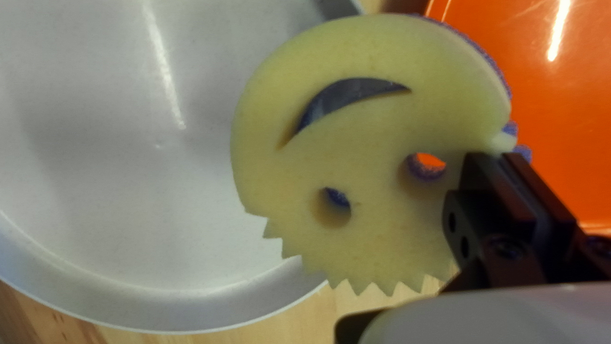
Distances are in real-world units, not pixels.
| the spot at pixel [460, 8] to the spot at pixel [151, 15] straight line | 15 cm. |
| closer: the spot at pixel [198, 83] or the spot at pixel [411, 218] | The spot at pixel [411, 218]. |
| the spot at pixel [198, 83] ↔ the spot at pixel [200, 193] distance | 7 cm. |
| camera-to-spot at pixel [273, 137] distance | 16 cm. |
